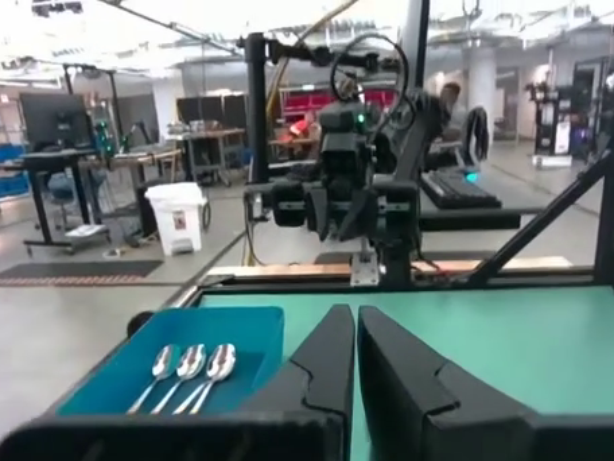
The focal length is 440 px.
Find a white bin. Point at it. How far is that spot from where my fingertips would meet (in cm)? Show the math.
Where the fingertips would meet: at (355, 323), depth: about 11.0 cm
White bin: at (178, 201), depth: about 383.1 cm
Forward = object depth - fingertip depth = 383.1 - 11.0 = 372.1 cm
Right of the fingertips: about -120.8 cm
Down from the fingertips: about -41.5 cm
Total distance = sqrt(forward^2 + right^2 + down^2) = sqrt(372.1^2 + (-120.8)^2 + (-41.5)^2) = 393.4 cm
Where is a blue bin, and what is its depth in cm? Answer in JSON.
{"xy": [247, 328], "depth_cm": 61.8}
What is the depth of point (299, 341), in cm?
64.2
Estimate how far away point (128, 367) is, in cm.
52.8
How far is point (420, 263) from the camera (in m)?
0.878
